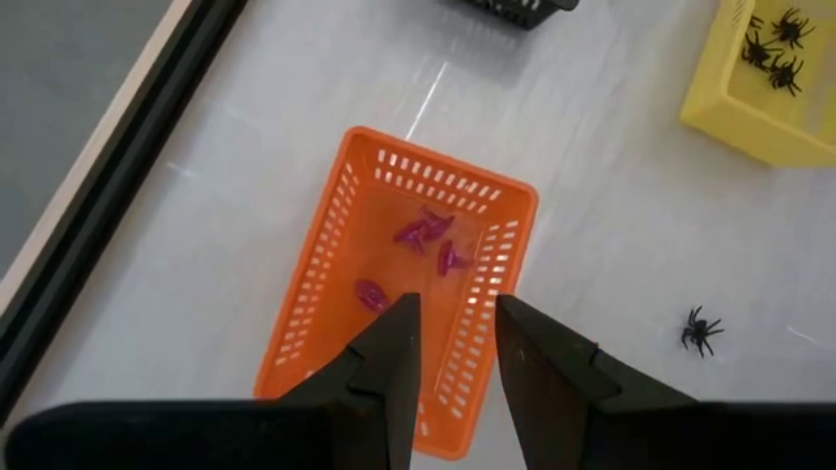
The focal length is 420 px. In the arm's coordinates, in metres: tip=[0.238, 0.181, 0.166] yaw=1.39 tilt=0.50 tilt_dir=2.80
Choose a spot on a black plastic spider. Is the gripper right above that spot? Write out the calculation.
Black plastic spider: pixel (698, 332)
Where the gripper would land: (415, 306)
Gap right in the image ≈ 0.202 m
Gap up in the image ≈ -0.019 m
Image right, in the arm's axes = (cos(yaw), sin(yaw)) = (cos(1.39), sin(1.39)) = (0.180, 0.984)
Image up, in the arm's axes = (-sin(yaw), cos(yaw)) = (-0.984, 0.180)
Move = gap right * image right + gap up * image up = 0.202 * (0.180, 0.984) + (-0.019) * (-0.984, 0.180) = (0.055, 0.195) m
New position = tip + move = (0.238, 0.181) + (0.055, 0.195) = (0.293, 0.376) m
Length of the move = sqrt(0.055^2 + 0.195^2) = 0.203 m
Lined up (within 0.02 m)? 0.203 >= 0.02, so no
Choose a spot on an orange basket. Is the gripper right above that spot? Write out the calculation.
Orange basket: pixel (389, 178)
Where the gripper would land: (415, 306)
Gap right in the image ≈ -0.018 m
Gap up in the image ≈ 0.081 m
Image right, in the arm's axes = (cos(yaw), sin(yaw)) = (cos(1.39), sin(1.39)) = (0.180, 0.984)
Image up, in the arm's axes = (-sin(yaw), cos(yaw)) = (-0.984, 0.180)
Move = gap right * image right + gap up * image up = -0.018 * (0.180, 0.984) + 0.081 * (-0.984, 0.180) = (-0.083, -0.003) m
New position = tip + move = (0.238, 0.181) + (-0.083, -0.003) = (0.155, 0.178) m
Length of the move = sqrt((-0.083)^2 + (-0.003)^2) = 0.083 m
Lined up (within 0.02 m)? 0.083 >= 0.02, so no
